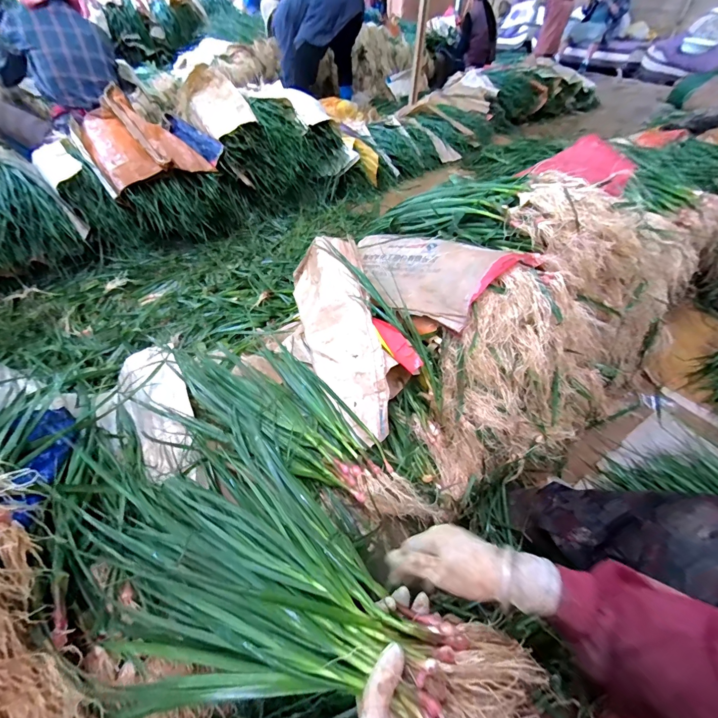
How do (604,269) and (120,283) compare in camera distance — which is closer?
(604,269)

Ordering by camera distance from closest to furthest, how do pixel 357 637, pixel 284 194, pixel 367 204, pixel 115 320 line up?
pixel 357 637 → pixel 115 320 → pixel 284 194 → pixel 367 204

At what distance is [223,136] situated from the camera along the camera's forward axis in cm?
147.2

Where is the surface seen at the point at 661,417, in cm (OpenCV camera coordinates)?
(88.5, 17.0, 106.8)

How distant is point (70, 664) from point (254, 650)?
176 mm

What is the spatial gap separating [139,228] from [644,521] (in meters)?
1.73

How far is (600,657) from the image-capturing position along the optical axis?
1.065 ft

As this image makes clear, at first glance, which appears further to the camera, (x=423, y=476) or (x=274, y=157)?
(x=274, y=157)

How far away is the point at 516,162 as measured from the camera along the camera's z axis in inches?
92.43

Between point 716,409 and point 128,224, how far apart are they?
2.09 meters

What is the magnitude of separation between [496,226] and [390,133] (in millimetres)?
1976

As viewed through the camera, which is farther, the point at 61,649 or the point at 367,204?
the point at 367,204

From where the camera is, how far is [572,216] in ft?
2.26

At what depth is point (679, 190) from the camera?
121.7 cm

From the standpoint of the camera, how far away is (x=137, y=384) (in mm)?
688

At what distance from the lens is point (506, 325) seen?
65.5cm

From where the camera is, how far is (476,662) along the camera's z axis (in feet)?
1.02

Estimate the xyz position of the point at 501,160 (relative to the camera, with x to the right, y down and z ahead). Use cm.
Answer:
(93.9, -130.3, 240.0)

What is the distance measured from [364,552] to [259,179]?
158.7 centimetres

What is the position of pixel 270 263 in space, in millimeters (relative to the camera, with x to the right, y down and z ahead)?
(-342, -369, 1407)

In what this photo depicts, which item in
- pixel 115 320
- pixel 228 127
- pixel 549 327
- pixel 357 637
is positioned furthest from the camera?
pixel 228 127

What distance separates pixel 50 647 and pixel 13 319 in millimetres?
1236

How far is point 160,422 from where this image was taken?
1.989ft
